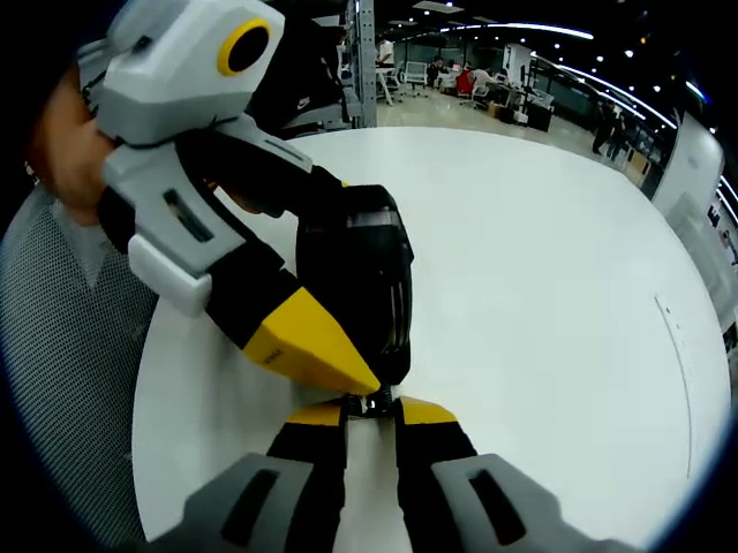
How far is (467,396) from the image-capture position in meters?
0.124

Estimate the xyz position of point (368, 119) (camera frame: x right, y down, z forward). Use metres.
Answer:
(-0.019, -0.614, 0.750)

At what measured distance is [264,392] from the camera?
128 millimetres

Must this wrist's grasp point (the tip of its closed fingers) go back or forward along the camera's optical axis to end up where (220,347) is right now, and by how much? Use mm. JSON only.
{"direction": "forward", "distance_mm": 19}

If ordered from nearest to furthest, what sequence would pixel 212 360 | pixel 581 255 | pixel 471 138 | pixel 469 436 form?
pixel 469 436 < pixel 212 360 < pixel 581 255 < pixel 471 138

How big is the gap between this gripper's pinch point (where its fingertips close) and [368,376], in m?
0.053

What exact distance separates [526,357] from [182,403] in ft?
0.786

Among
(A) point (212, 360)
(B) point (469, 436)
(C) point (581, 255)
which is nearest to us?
(B) point (469, 436)

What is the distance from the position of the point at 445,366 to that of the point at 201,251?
0.445 feet

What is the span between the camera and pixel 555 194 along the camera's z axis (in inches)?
10.51

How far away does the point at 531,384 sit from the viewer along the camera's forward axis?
0.408ft

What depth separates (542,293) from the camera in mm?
166

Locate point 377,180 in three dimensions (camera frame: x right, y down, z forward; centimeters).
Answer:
(0.5, -12.2, 26.5)

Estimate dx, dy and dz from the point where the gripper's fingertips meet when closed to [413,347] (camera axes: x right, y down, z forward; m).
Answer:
(0.021, -0.024, 0.020)

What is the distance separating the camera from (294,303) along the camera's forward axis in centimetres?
7.0

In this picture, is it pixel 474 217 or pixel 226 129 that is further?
pixel 474 217

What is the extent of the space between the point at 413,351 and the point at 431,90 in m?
5.973

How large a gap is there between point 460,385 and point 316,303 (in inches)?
4.04

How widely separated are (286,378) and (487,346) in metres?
0.128

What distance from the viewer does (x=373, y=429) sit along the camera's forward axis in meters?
0.116

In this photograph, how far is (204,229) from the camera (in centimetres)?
6.1

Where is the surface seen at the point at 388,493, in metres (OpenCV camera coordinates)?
(0.008, 0.109, 0.093)

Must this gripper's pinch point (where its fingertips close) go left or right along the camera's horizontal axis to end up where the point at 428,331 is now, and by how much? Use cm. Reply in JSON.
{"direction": "right", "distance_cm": 3.1}

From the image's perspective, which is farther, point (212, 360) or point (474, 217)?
point (474, 217)

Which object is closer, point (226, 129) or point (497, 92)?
point (226, 129)

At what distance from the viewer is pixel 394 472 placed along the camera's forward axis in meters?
0.101

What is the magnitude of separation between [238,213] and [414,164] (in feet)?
0.755
